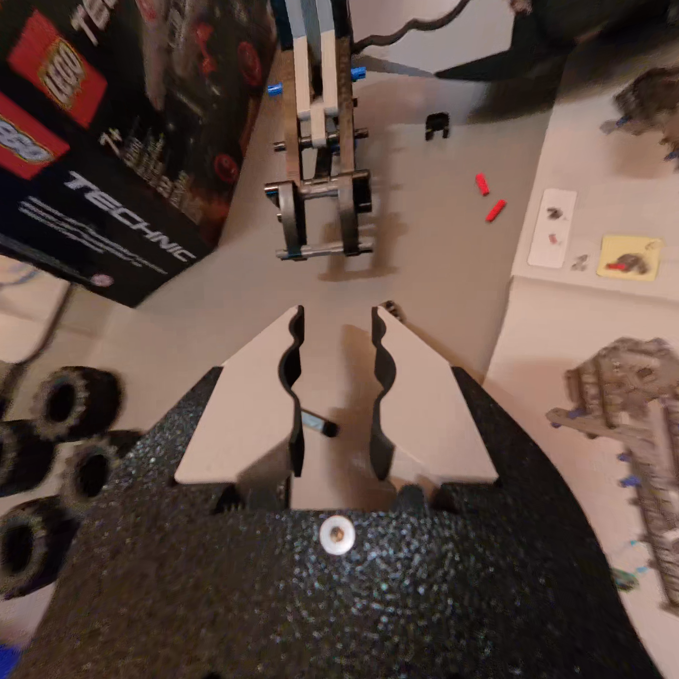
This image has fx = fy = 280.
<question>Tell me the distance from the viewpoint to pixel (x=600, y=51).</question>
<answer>7.5 in</answer>
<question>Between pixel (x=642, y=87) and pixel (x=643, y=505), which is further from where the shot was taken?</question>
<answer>pixel (x=642, y=87)</answer>
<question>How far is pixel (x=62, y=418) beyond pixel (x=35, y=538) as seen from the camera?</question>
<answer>1.4 in</answer>
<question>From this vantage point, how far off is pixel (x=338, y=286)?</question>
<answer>7.9 in</answer>
